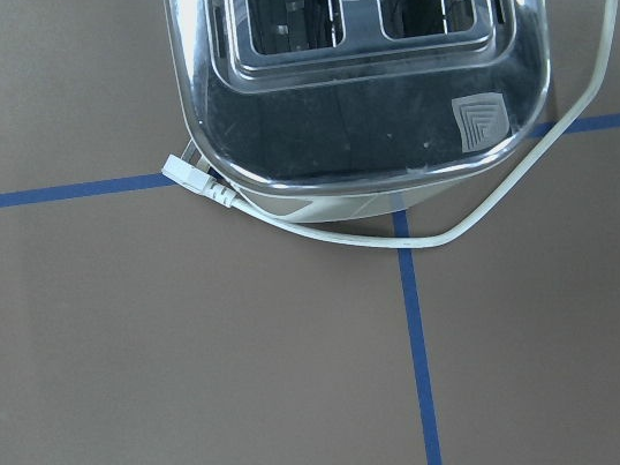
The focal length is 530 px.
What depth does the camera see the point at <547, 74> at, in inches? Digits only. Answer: 8.6
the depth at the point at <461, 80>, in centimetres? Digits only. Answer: 21.6
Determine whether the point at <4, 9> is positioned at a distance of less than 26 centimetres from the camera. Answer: nope
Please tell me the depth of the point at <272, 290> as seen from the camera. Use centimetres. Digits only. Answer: 39.6
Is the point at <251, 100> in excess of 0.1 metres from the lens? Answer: yep
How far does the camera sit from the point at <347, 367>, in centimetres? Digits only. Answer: 39.3
